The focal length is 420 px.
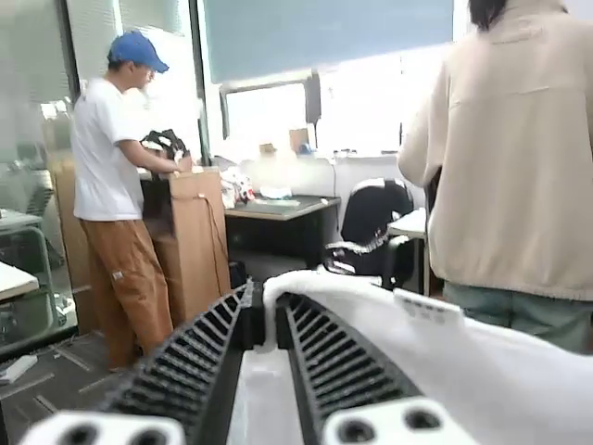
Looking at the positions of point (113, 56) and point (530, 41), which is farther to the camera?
point (113, 56)

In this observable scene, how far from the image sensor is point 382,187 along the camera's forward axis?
2196 mm

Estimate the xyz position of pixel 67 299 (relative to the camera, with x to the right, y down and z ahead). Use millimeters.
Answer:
(-1295, 480, 2494)

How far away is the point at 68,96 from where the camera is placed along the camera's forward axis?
100.34 inches

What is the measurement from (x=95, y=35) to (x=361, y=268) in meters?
2.168

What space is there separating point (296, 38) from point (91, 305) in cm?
203.5

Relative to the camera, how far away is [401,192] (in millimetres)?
2148

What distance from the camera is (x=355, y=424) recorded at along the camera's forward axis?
0.235 feet

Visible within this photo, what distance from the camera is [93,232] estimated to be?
6.001 feet

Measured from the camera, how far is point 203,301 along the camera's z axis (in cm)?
214.0

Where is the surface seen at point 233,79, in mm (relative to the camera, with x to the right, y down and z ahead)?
(-393, -1010, 3069)

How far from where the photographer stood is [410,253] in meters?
1.878

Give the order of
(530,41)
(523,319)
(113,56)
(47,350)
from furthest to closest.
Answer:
1. (47,350)
2. (113,56)
3. (523,319)
4. (530,41)

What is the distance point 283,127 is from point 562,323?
2.257 metres

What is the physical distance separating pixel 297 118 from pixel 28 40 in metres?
1.639

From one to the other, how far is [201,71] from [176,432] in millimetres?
3320

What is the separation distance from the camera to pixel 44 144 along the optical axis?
2.465m

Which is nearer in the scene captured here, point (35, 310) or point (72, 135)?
point (72, 135)

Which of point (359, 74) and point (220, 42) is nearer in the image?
point (359, 74)

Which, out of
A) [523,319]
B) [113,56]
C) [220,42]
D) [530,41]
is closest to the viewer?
[530,41]

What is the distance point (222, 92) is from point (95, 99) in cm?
156.2

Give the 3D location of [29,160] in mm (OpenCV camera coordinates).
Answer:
(-1466, -327, 2407)

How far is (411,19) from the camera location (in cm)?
228.9
